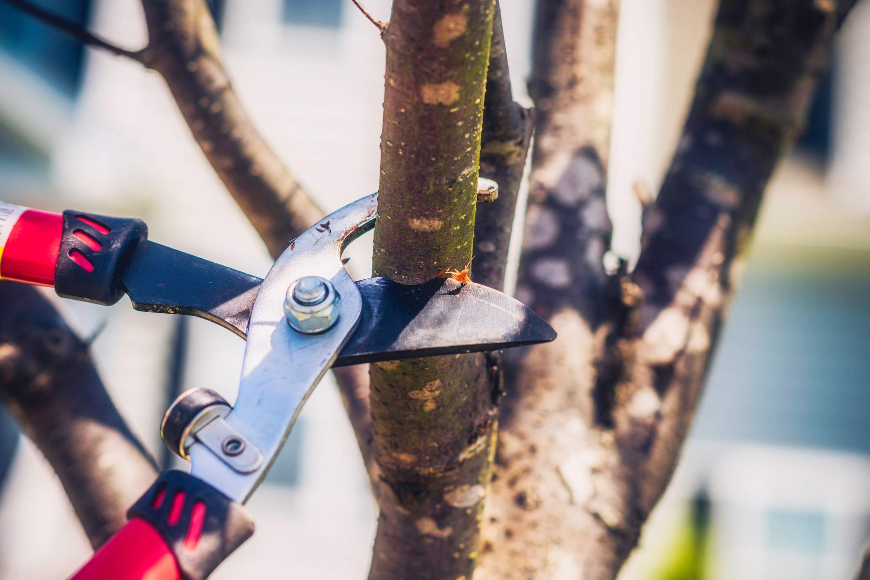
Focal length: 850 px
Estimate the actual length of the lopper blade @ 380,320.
17.5 cm
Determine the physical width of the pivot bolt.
2.3 cm
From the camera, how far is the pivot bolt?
34.2 cm
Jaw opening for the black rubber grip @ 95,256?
4.0 cm
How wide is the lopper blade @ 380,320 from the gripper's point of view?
3.5 cm
